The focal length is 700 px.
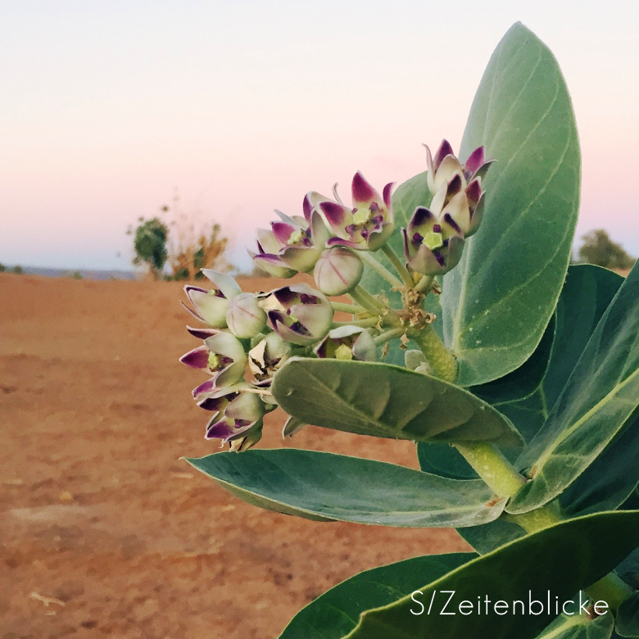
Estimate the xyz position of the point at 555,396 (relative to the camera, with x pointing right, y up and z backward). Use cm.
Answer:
(20, -6, -59)

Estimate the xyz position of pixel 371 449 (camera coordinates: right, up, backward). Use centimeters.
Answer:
(24, -59, -322)

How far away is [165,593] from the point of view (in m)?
1.93

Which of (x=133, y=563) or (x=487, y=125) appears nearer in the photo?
(x=487, y=125)

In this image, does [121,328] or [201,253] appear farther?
[201,253]

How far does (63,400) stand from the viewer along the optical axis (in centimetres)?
409

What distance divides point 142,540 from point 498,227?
209 cm

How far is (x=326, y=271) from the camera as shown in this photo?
0.39 m

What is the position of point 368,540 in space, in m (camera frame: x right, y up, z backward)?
(0.16, -0.72, -2.29)

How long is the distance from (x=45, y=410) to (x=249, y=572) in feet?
7.42

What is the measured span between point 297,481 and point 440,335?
157mm

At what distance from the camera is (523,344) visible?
432 mm

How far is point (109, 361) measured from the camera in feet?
16.8

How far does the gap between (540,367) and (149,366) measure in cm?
470

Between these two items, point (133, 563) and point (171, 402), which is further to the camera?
point (171, 402)

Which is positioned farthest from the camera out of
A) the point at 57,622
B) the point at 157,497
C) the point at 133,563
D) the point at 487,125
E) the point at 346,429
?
the point at 157,497

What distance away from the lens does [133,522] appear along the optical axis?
96.0 inches

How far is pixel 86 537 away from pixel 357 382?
2238 millimetres

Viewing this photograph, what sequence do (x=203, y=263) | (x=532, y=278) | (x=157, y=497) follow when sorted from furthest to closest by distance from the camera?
(x=203, y=263) → (x=157, y=497) → (x=532, y=278)

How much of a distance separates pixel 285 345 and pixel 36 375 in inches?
182

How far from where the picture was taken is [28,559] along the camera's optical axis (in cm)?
214

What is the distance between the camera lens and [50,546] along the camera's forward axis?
2227mm

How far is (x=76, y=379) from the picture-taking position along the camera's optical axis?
455 centimetres
